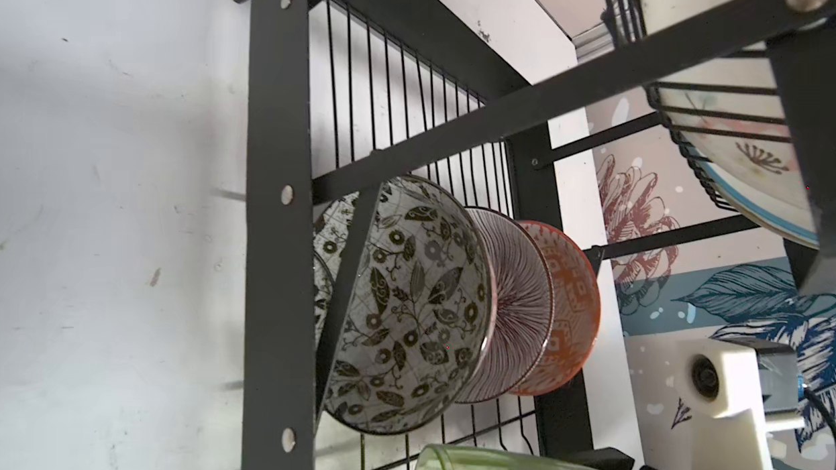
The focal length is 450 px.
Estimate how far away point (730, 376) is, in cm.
21.4
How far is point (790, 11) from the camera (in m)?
0.102
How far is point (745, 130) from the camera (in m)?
0.171
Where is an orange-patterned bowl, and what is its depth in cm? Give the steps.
Position in the image: (578, 310)
Edge pixels: (554, 388), (561, 231)
Apparent span = sqrt((561 - 554)^2 + (388 - 231)^2) = 157 px
Real span: about 9.8 cm
Distance from the camera = focal length * real span / apparent span = 450 * 9.8 / 157 = 28.1 cm
